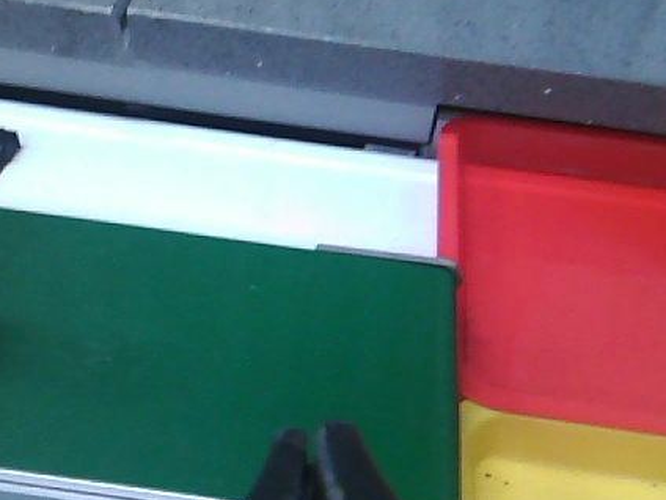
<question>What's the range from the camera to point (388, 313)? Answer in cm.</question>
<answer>39.1</answer>
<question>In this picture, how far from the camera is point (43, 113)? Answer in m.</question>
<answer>0.582</answer>
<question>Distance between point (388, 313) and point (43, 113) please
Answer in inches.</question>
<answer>13.4</answer>
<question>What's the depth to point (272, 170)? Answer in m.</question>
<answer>0.561</answer>
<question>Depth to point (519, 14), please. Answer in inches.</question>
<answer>22.0</answer>
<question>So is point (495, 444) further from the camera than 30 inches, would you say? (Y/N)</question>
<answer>N.</answer>
